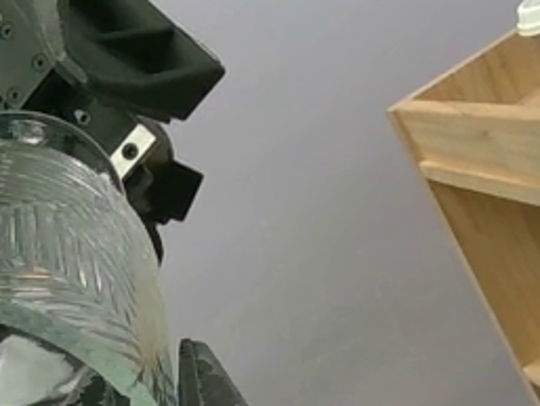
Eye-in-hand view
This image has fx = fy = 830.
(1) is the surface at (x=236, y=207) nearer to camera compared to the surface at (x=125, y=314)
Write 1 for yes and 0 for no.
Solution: 0
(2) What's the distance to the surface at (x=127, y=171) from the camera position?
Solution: Around 11.3 inches.
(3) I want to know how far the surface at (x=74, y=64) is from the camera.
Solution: Depth: 8.0 inches.
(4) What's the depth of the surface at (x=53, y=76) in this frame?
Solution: Around 11.4 inches.
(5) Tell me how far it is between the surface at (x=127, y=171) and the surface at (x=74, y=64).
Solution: About 3.5 inches.
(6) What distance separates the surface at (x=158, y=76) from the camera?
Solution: It's roughly 9.4 inches from the lens.
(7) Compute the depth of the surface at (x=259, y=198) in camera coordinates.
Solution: 36.2 inches or so.
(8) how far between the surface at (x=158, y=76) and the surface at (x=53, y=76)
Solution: Looks like 2.8 inches.
